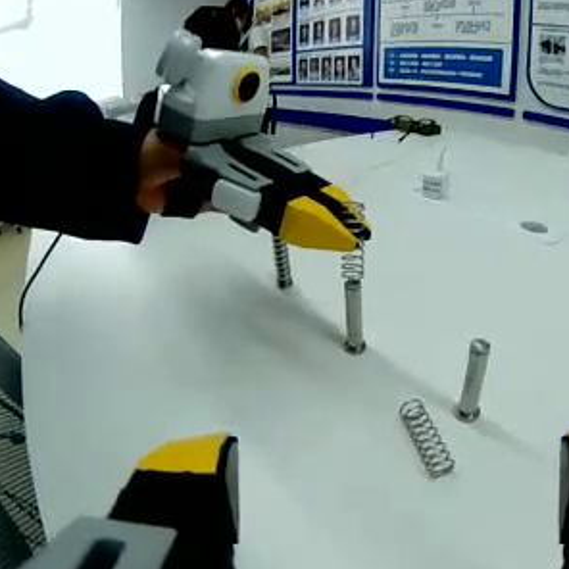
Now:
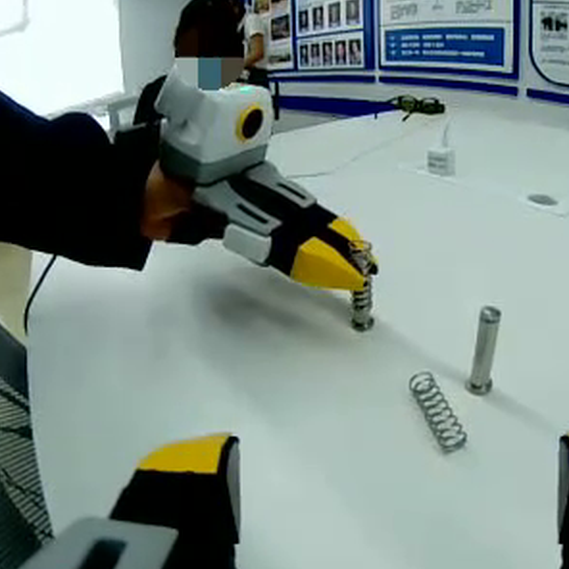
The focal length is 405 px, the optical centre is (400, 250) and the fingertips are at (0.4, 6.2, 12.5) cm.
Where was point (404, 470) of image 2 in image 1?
[392, 493]
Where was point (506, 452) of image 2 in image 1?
[494, 477]
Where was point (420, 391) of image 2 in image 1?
[410, 417]
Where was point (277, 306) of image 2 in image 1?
[270, 323]
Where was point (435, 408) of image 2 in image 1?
[424, 434]
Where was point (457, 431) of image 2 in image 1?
[445, 458]
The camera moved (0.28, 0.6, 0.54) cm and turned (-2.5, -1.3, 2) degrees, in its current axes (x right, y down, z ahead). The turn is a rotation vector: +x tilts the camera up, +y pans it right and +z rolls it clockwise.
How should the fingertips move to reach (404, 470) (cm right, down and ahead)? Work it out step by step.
Same point in image 1: (392, 493)
Lens distortion: too large to triangulate
Depth by eye ≈ 18.5 cm
Right of the camera ≈ 0.2 cm
Down from the camera ≈ 11.2 cm
From the fingertips = (right, down, depth) − fingertips = (0.2, 11.2, 18.5) − (0.4, 6.2, 12.5) = (-0.2, 5.0, 6.0) cm
If I closed now, would that point be between the fingertips? no
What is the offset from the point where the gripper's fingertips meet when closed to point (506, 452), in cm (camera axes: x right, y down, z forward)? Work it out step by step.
Same point in image 1: (494, 477)
Lens distortion: too large to triangulate
Depth by eye ≈ 19.2 cm
Right of the camera ≈ 5.6 cm
Down from the camera ≈ 10.8 cm
From the fingertips = (right, down, depth) − fingertips = (5.6, 10.8, 19.2) − (0.4, 6.2, 12.5) = (5.2, 4.6, 6.7) cm
If I closed now, would that point be between the fingertips? no
